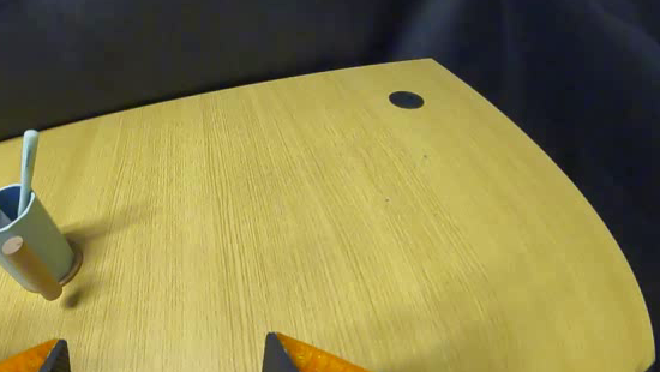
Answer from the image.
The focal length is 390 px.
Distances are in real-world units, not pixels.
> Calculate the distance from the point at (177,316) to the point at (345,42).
55.3 cm
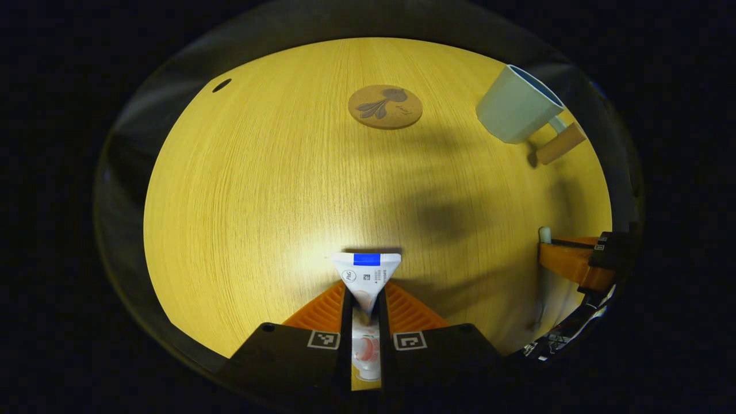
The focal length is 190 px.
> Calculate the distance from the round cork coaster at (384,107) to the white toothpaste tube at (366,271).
18.6 cm
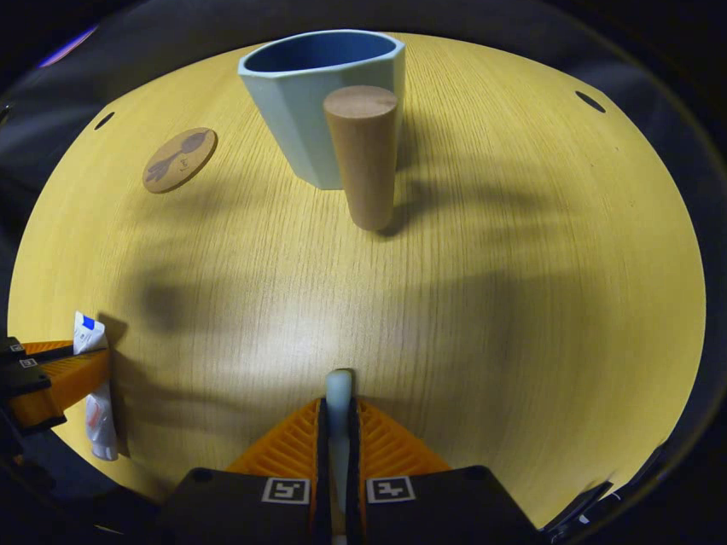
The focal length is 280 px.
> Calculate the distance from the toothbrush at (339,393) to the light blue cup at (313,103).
15.4 cm
